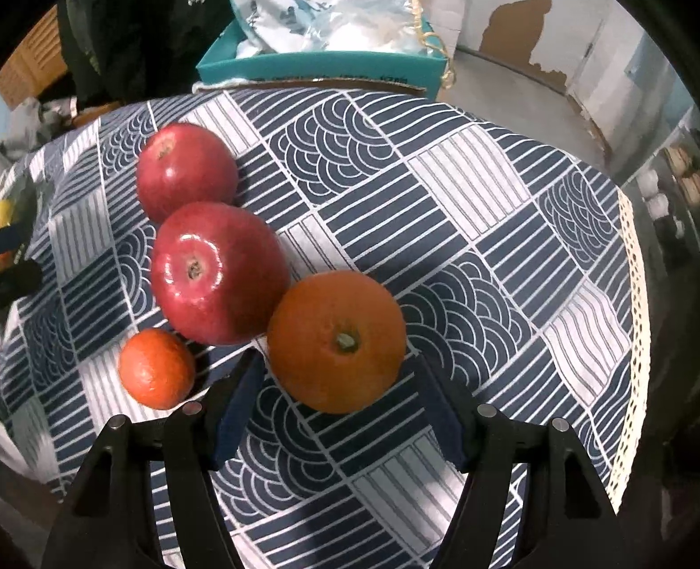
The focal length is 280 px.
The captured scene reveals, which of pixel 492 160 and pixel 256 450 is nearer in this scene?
pixel 256 450

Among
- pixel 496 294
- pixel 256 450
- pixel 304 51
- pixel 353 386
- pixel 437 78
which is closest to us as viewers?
pixel 353 386

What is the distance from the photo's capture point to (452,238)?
0.169 m

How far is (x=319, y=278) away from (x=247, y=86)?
35.6 centimetres

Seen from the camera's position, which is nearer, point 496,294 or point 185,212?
point 185,212

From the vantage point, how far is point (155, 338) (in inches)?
4.46

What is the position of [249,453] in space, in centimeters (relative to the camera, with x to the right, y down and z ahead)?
(-5.5, 9.6, 12.7)

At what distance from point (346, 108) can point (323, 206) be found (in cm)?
8.3

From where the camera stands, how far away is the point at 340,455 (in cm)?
13.0

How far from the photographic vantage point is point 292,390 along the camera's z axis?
0.106 meters

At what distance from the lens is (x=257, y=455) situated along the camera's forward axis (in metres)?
0.127

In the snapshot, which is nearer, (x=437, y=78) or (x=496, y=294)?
(x=496, y=294)

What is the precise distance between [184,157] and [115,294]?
0.118 m

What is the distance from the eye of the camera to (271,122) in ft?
0.586

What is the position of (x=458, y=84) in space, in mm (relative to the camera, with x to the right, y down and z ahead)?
(444, -797, 825)

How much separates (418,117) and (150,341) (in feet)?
0.752

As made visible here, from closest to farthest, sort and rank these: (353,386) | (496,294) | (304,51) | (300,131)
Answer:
1. (353,386)
2. (496,294)
3. (300,131)
4. (304,51)

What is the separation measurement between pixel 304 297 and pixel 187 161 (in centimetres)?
10.2

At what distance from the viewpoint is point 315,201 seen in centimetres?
17.4

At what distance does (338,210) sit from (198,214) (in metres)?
0.091

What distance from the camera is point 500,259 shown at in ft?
0.540

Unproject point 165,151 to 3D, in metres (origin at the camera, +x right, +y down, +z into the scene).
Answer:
(-0.105, -0.077, 0.118)

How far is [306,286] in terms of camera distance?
0.108 metres
